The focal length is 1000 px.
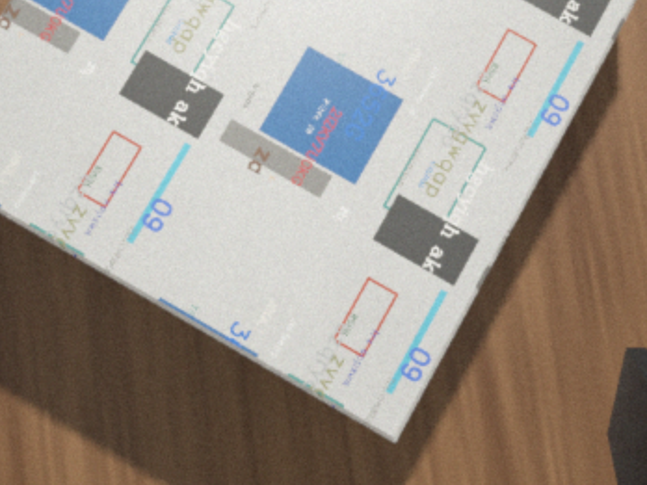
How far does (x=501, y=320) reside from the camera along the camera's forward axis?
0.239 metres

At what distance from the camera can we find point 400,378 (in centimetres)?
17.6

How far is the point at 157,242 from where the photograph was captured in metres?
0.176

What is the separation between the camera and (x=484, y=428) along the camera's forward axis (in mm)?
236

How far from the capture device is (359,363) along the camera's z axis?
176mm

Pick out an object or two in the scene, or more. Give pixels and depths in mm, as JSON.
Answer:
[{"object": "box", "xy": [324, 38], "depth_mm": 180}]

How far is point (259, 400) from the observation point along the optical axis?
0.234 metres

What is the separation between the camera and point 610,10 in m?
0.184

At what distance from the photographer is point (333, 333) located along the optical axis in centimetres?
17.6
